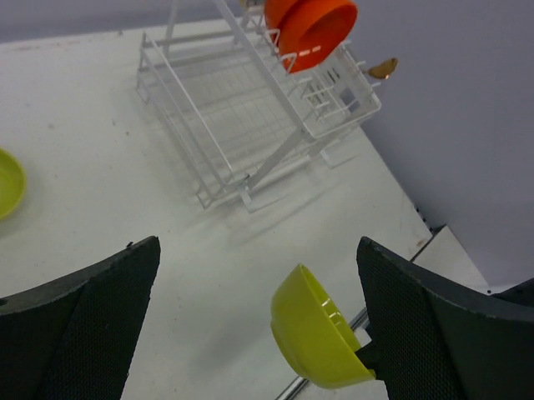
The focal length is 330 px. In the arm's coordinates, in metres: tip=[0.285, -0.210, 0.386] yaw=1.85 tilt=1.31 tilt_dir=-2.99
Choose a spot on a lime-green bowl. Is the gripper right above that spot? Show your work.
Lime-green bowl: at (12, 171)
Going straight down, the gripper lands at: (146, 323)
Offset right in the image ≈ -0.198 m
Offset up in the image ≈ 0.172 m
Image right, in the arm's axes = (cos(yaw), sin(yaw)) = (cos(1.85), sin(1.85)) = (-0.276, 0.961)
Image up, in the arm's axes = (-sin(yaw), cos(yaw)) = (-0.961, -0.276)
Move = offset right × image right + offset up × image up = -0.198 × (-0.276, 0.961) + 0.172 × (-0.961, -0.276) = (-0.111, -0.238) m
Goal = tip + move = (0.285, -0.210) + (-0.111, -0.238) = (0.174, -0.448) m
Distance to move = √((-0.111)² + (-0.238)²) = 0.263 m
Lined up (within 0.02 m)? 0.263 ≥ 0.02, so no
